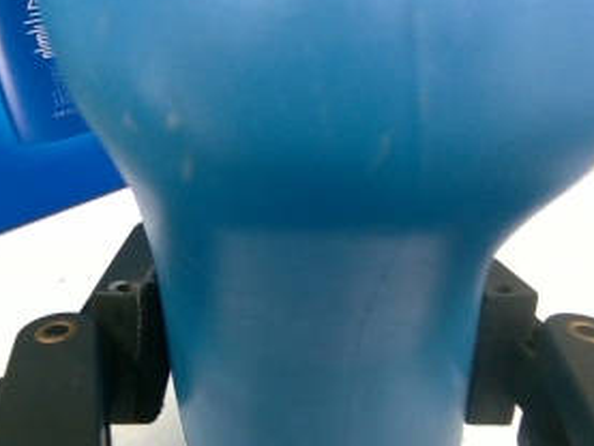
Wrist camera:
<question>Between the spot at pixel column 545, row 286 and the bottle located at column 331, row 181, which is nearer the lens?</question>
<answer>bottle located at column 331, row 181</answer>
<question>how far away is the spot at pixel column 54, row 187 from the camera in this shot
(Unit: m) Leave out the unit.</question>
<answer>0.258</answer>
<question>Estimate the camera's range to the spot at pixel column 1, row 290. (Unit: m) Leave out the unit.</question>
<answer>0.217</answer>
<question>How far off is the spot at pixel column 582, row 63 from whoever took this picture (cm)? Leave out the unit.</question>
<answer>4.5</answer>
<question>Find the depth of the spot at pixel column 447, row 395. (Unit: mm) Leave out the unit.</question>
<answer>74</answer>
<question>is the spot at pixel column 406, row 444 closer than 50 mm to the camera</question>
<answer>no</answer>
